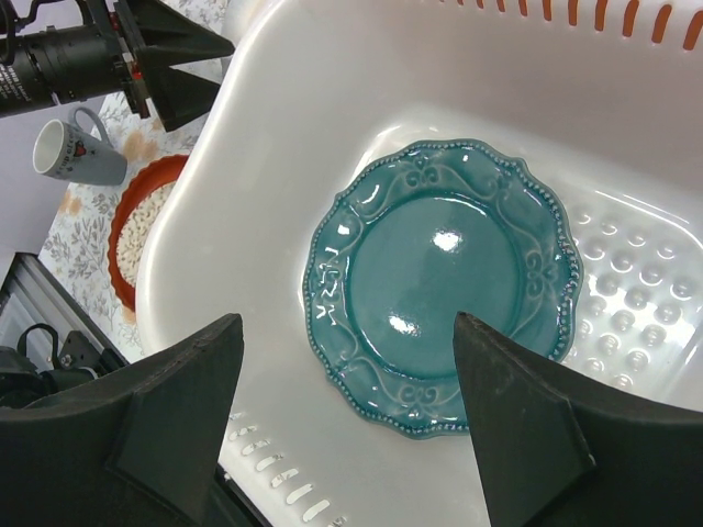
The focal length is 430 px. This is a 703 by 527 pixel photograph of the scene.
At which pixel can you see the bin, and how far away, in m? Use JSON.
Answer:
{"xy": [276, 99], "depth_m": 0.302}

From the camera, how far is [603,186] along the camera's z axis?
29.1 cm

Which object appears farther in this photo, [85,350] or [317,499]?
[85,350]

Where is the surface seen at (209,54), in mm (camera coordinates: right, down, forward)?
(-123, -185, 370)

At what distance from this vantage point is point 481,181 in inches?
11.39

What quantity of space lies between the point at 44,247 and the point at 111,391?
717 millimetres

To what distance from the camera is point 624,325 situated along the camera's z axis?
0.900 ft

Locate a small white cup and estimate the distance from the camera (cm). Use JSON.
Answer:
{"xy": [76, 154], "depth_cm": 50.7}

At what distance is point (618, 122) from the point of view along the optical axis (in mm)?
244

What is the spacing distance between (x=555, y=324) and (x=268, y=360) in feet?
0.657

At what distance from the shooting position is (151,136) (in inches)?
22.07

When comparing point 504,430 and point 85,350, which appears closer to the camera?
point 504,430

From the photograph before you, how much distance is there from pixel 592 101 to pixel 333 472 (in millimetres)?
255

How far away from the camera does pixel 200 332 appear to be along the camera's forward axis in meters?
0.123

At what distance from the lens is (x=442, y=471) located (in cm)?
31.4

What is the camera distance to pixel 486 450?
11.3cm

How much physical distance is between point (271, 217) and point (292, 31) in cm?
13.6

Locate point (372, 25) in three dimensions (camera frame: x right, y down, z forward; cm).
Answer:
(1.3, -15.5, 27.4)

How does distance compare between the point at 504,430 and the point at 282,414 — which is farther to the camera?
the point at 282,414
